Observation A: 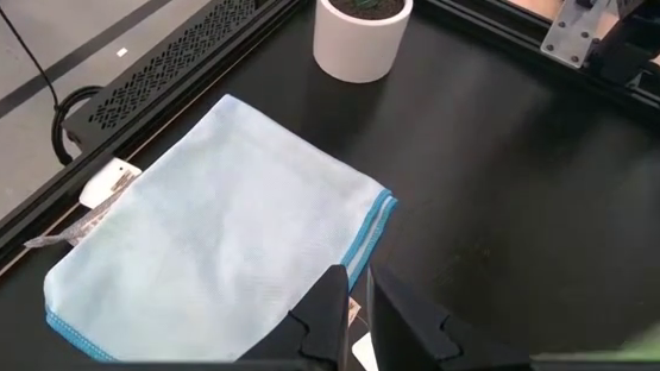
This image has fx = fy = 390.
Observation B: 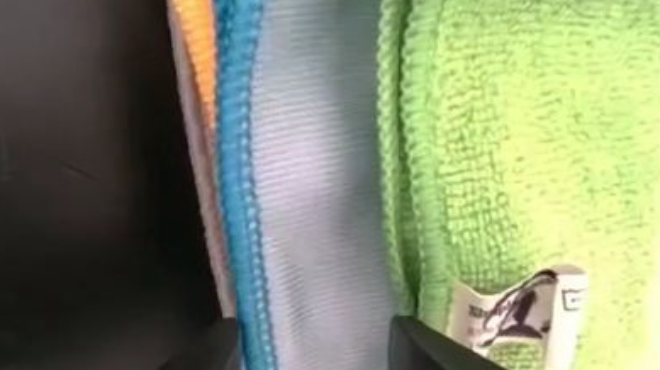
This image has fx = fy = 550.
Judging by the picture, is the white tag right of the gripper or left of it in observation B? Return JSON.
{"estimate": "right"}

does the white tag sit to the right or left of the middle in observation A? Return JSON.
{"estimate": "left"}

